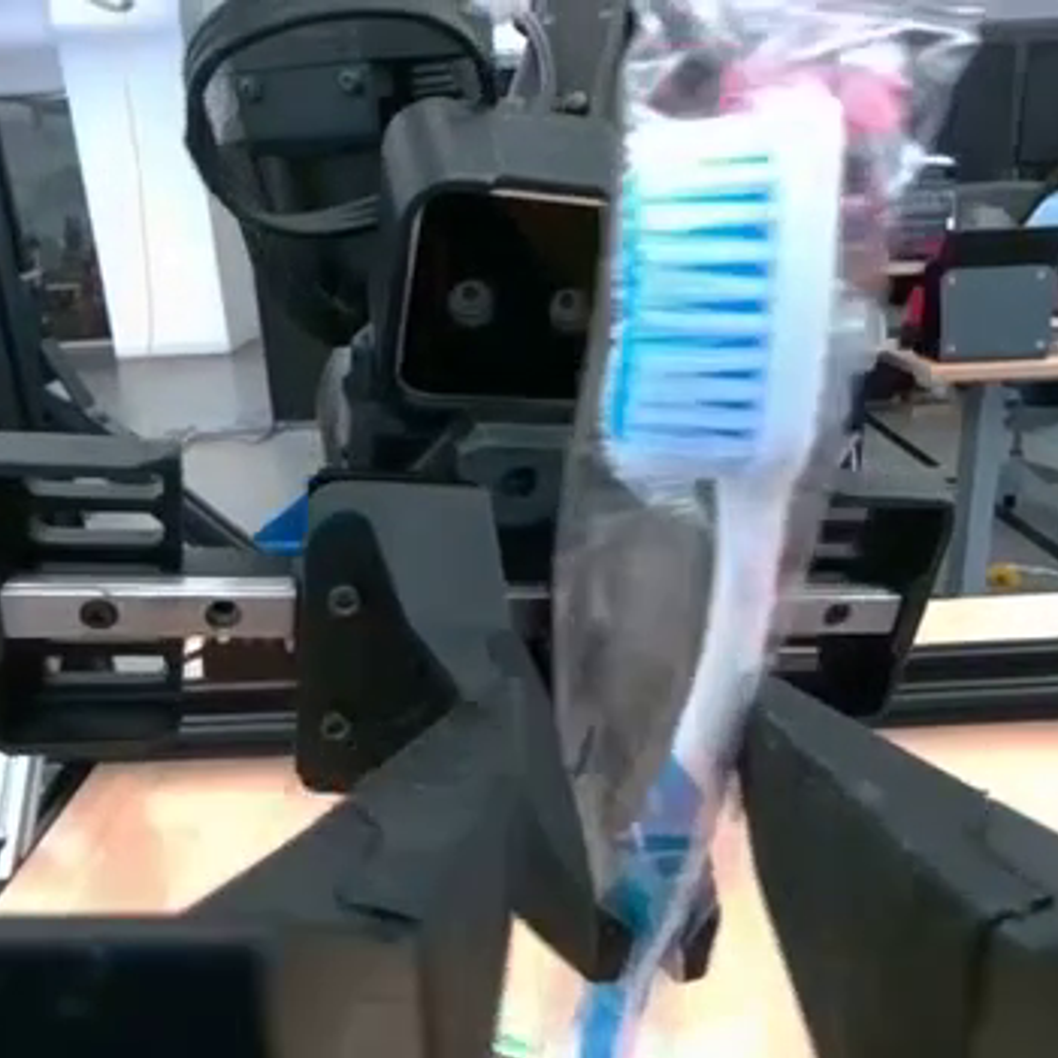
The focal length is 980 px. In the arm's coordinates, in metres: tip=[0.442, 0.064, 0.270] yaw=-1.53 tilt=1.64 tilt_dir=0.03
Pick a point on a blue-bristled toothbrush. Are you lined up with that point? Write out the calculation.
Blue-bristled toothbrush: at (730, 185)
Where the gripper would land if lowered vertically: (628, 781)
Error right in the picture ≈ 0.011 m
Error up in the picture ≈ -0.011 m (measured in the arm's xy plane; from this camera angle, the point appears above the landing spot)
Picture right, in the arm's axes = (cos(yaw), sin(yaw)) = (cos(-1.53), sin(-1.53)) = (0.041, -0.999)
Picture up, in the arm's axes = (-sin(yaw), cos(yaw)) = (0.999, 0.041)
Move = error right × picture right + error up × picture up = 0.011 × (0.041, -0.999) + (-0.011) × (0.999, 0.041) = (-0.011, -0.011) m
Goal = tip + move = (0.442, 0.064) + (-0.011, -0.011) = (0.431, 0.053) m
Distance to move = √((-0.011)² + (-0.011)²) = 0.016 m
Lined up (within 0.02 m)? 0.016 < 0.02, so yes
